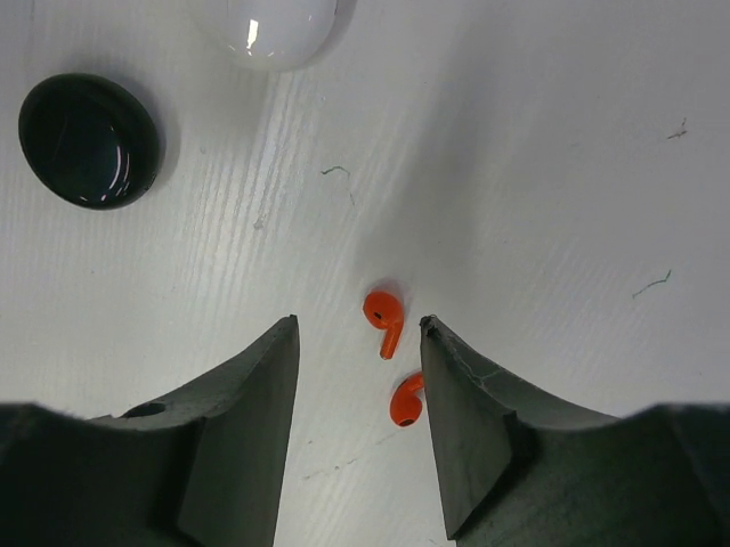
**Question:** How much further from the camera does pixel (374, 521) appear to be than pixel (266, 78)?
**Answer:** 8.1 cm

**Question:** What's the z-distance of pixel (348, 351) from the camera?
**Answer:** 20.3 cm

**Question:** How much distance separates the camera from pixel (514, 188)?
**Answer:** 16.9 cm

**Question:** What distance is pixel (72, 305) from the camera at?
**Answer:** 20.6 cm

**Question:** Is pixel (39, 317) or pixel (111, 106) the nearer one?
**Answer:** pixel (111, 106)

